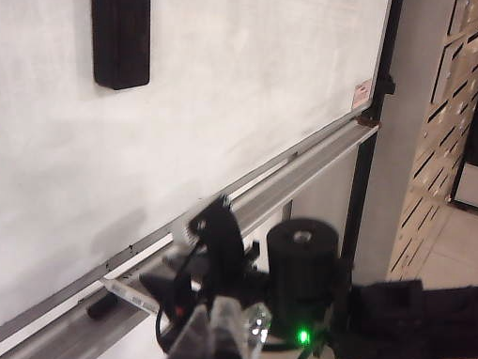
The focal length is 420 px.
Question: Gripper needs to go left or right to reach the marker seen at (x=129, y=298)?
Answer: Left, as far as I can tell.

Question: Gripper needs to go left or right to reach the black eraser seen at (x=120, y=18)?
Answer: Left, as far as I can tell.

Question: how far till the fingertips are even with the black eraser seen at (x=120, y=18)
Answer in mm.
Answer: Roughly 338 millimetres ahead of the tips.

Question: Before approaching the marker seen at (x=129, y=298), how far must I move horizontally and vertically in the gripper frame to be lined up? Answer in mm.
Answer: Go 132 millimetres to the left and 305 millimetres down.

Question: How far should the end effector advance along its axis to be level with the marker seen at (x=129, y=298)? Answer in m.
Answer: Something like 0.286 metres.

